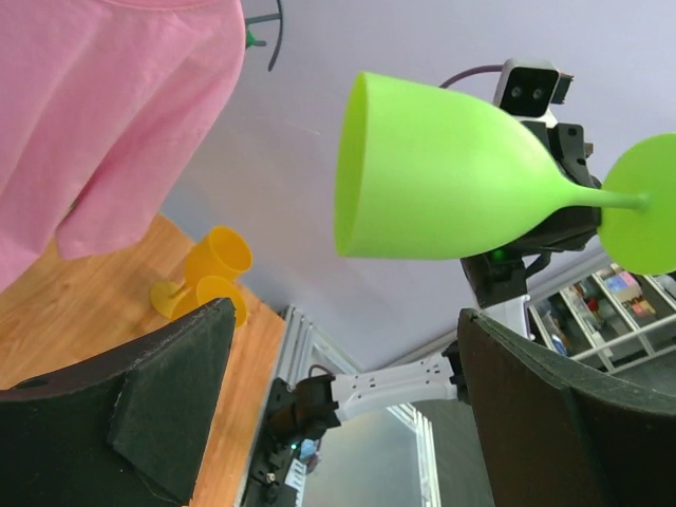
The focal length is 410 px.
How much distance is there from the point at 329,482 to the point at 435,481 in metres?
0.423

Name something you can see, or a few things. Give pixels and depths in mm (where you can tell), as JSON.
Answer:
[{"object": "pink shirt", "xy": [96, 106], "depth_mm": 348}, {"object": "green glass", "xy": [444, 174]}]

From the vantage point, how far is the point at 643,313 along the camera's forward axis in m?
4.025

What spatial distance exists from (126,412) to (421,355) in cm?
100.5

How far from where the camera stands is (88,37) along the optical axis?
0.309 metres

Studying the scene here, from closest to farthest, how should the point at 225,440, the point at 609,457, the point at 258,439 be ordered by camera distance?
the point at 609,457, the point at 225,440, the point at 258,439

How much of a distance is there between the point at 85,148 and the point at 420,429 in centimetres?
107.6

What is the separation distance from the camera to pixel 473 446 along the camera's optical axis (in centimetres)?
327.3

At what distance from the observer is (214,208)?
852mm

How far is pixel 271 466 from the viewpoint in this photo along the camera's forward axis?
2.217 ft

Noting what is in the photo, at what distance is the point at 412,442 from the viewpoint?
3.572 feet

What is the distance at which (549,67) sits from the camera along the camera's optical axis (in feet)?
1.101

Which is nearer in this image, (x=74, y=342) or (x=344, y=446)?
(x=74, y=342)

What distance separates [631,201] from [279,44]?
56.5 centimetres

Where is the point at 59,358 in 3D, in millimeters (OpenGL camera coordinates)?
(-361, -129, -517)

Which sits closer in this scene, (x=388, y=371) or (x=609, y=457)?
(x=609, y=457)

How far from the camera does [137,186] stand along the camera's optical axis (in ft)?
1.400

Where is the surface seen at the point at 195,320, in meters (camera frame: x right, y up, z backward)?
(-0.042, -0.018, -0.118)
